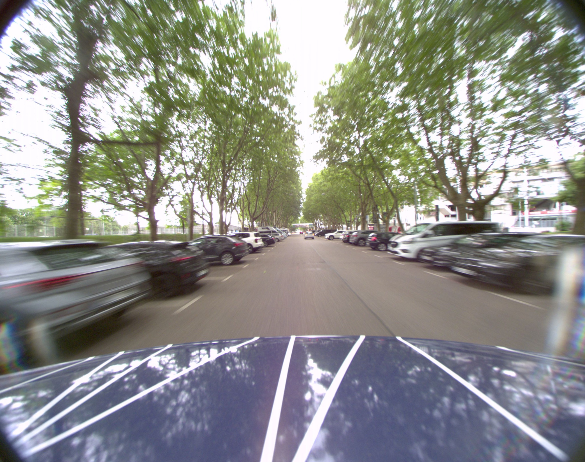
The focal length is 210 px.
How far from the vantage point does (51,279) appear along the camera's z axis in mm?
2764

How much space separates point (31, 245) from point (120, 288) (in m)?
19.8

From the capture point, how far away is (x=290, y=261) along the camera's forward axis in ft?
37.1

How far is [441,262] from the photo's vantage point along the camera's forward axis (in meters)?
7.40

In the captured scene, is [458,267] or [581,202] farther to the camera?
[581,202]

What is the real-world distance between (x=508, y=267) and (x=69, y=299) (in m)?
8.20

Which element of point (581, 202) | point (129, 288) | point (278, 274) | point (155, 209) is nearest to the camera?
point (129, 288)

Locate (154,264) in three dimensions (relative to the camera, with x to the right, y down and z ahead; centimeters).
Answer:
(-340, 76, 502)

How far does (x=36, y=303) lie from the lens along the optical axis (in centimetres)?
242

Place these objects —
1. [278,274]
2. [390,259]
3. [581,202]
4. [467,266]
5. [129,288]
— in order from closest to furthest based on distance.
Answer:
[129,288]
[467,266]
[278,274]
[390,259]
[581,202]

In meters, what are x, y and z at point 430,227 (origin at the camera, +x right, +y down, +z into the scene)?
(6.39, -0.25, 9.58)

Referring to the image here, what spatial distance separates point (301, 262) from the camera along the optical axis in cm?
1015

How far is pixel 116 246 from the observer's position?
1989cm

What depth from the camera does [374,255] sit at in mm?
12573

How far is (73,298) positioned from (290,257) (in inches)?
420

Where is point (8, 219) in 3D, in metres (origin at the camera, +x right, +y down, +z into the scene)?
(-27.94, -1.33, 20.13)

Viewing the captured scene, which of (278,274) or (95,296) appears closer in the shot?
(95,296)

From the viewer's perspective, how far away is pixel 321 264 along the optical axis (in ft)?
31.6

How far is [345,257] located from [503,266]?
7085 mm

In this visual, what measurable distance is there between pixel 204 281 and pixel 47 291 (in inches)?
143

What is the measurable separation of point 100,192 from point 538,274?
28.7m

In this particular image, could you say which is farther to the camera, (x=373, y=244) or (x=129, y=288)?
(x=373, y=244)

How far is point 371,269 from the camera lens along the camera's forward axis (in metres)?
8.15
